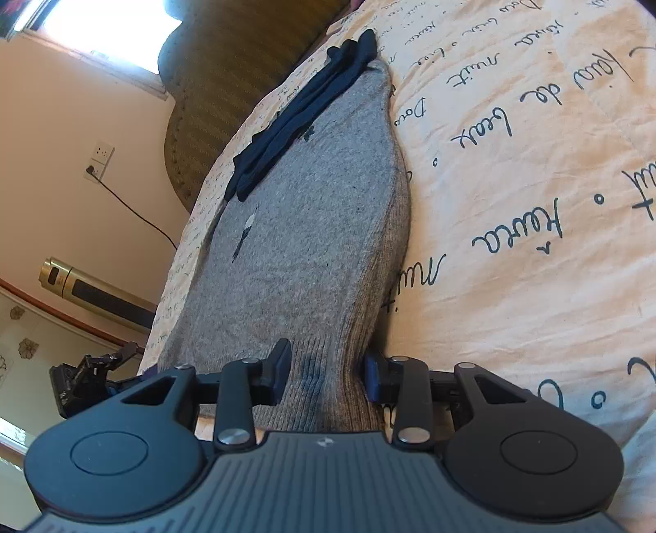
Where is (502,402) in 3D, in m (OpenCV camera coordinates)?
(0.048, 0.035, 0.068)

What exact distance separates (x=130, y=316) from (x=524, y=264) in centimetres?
125.2

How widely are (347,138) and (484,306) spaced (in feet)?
0.691

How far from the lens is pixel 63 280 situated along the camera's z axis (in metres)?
0.862

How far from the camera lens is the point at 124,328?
120.5cm

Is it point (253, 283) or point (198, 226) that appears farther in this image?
point (198, 226)

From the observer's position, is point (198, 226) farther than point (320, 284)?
Yes

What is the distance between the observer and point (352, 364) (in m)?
0.123

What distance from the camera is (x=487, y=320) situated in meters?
0.105

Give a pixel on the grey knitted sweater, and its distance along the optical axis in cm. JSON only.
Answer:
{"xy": [311, 229], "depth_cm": 24.1}

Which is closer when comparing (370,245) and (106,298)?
(370,245)

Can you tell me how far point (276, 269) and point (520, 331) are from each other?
0.204m

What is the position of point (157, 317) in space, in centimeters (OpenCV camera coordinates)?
(-44.7, 11.2, 72.3)

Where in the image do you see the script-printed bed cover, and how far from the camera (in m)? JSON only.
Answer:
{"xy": [533, 172], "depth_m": 0.105}

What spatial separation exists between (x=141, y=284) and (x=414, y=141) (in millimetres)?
1277

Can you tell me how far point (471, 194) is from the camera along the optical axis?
131 mm

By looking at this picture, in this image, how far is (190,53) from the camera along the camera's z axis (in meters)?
0.931

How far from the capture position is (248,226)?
1.247 feet

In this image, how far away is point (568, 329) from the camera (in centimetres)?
7.6
